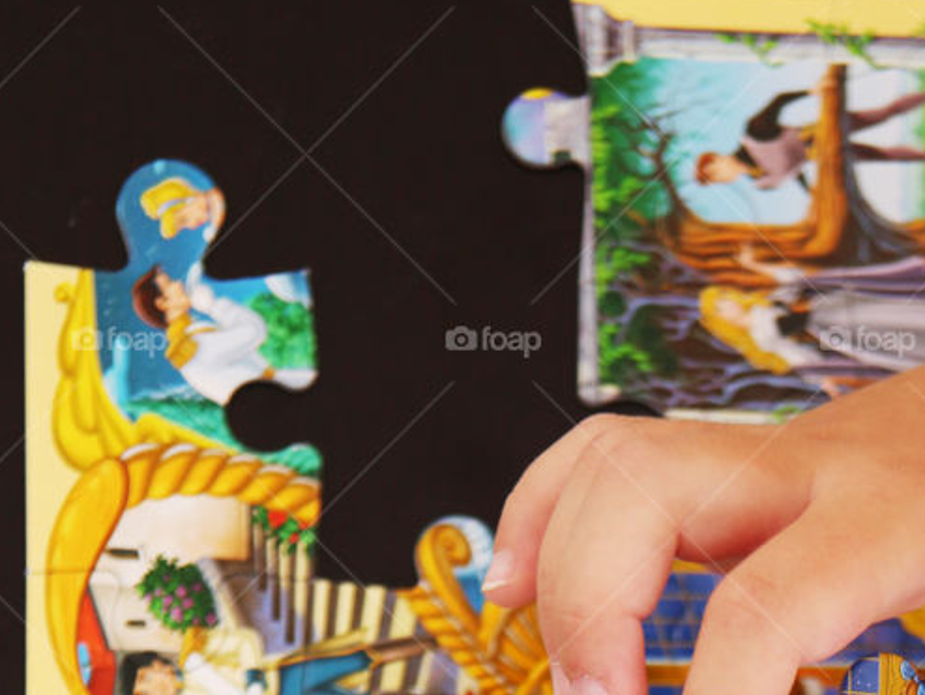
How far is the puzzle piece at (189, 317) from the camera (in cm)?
54.5
